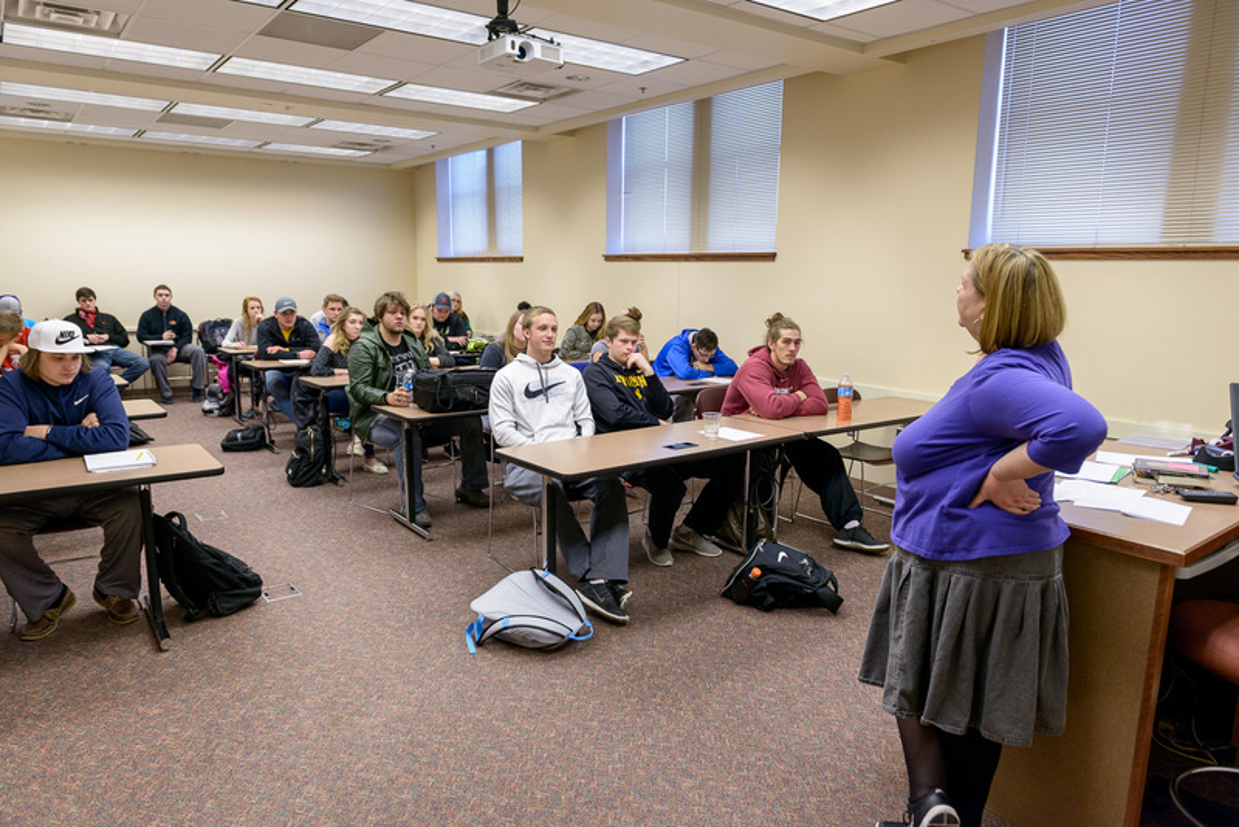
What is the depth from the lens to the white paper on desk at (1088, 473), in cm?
276.3
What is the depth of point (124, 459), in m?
3.117
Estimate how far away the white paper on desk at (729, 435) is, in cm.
400.4
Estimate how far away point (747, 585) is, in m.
3.647
